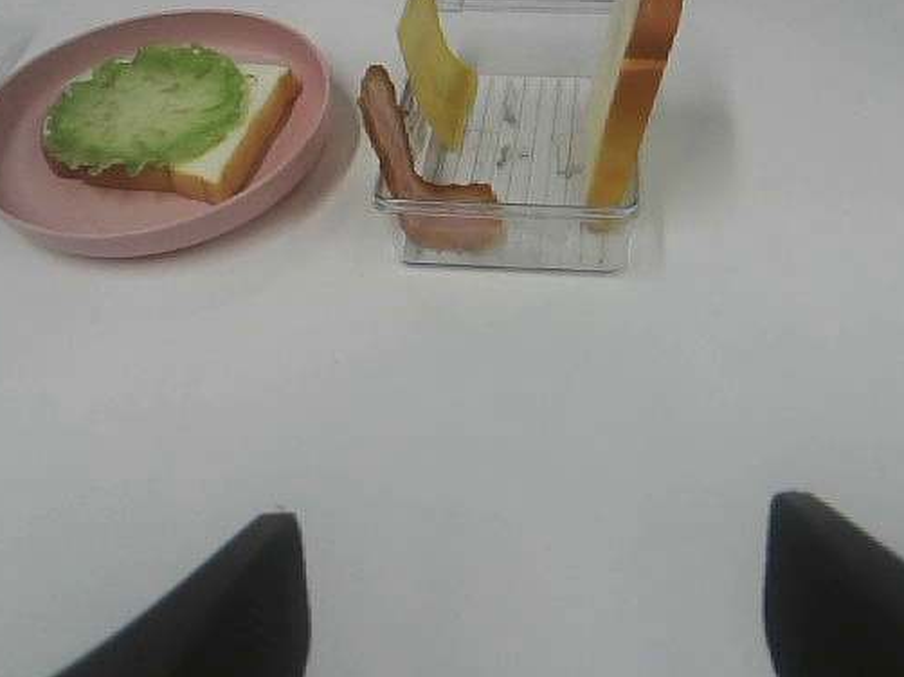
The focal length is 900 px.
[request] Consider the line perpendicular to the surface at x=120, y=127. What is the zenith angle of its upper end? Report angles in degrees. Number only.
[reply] 3
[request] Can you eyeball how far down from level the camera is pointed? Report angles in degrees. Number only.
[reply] 51
